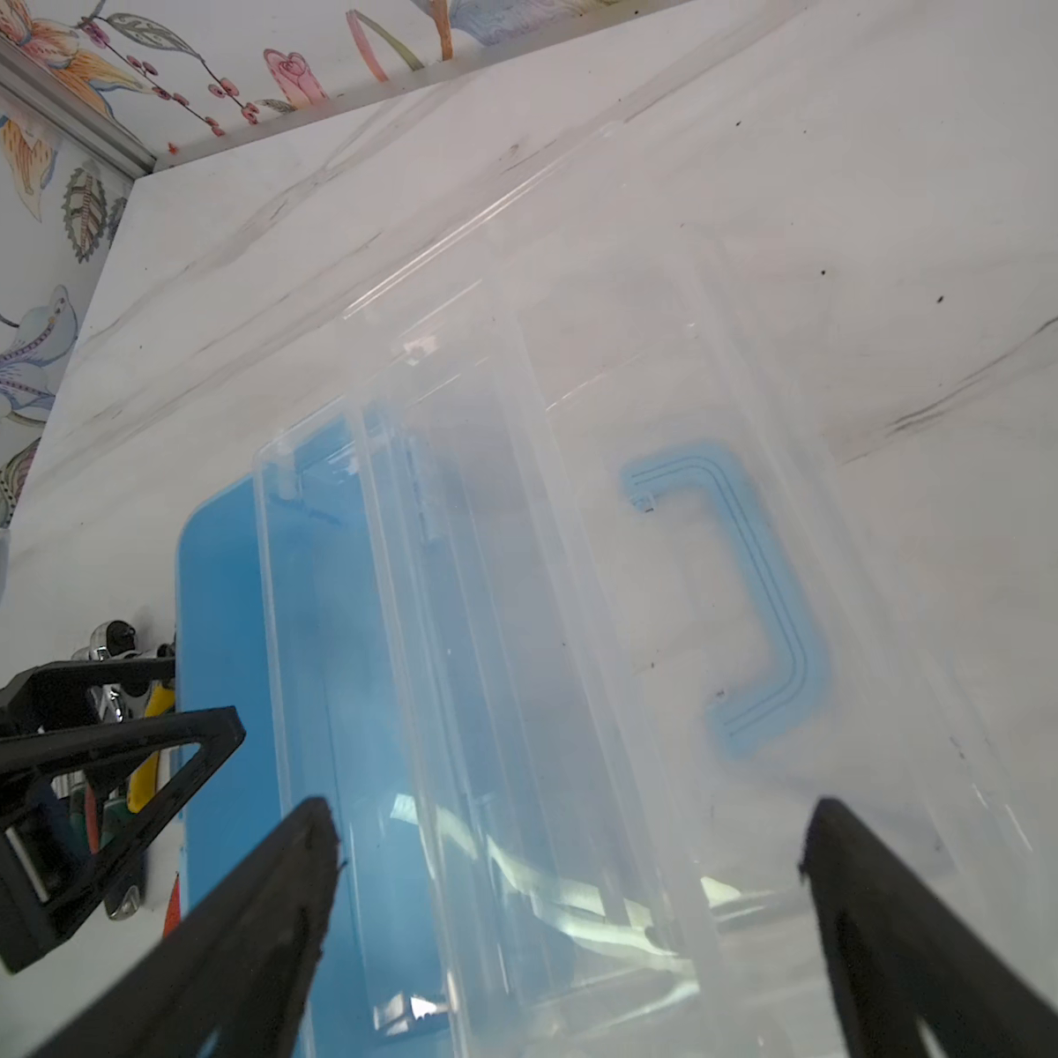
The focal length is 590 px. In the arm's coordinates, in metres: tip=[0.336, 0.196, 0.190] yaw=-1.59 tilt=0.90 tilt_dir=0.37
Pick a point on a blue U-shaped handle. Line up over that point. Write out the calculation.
Blue U-shaped handle: pixel (761, 711)
Spot straight below the gripper: (741, 769)
Gap right in the image ≈ 0.011 m
Gap up in the image ≈ 0.022 m
Image right, in the arm's axes = (cos(yaw), sin(yaw)) = (cos(-1.59), sin(-1.59)) = (-0.019, -1.000)
Image up, in the arm's axes = (-sin(yaw), cos(yaw)) = (1.000, -0.019)
Move = gap right × image right + gap up × image up = 0.011 × (-0.019, -1.000) + 0.022 × (1.000, -0.019) = (0.022, -0.011) m
Goal = tip + move = (0.336, 0.196) + (0.022, -0.011) = (0.358, 0.185) m
Distance to move = √(0.022² + (-0.011)²) = 0.025 m
Lined up already (within 0.02 m)? 0.025 ≥ 0.02, so no
